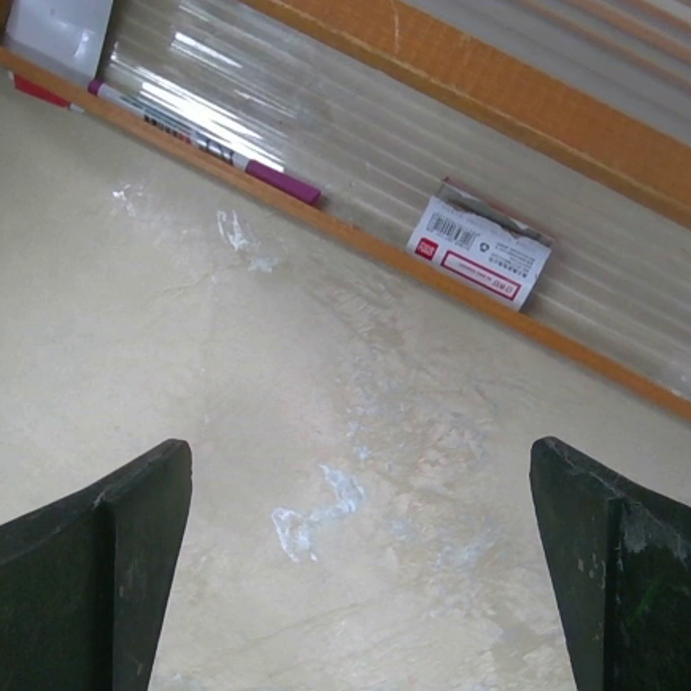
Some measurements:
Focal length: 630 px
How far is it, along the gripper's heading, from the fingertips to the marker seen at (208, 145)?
Around 233 mm forward.
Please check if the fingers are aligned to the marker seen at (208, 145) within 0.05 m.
no
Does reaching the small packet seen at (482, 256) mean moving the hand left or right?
Looks like right.
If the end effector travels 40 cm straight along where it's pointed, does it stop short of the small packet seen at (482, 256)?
no
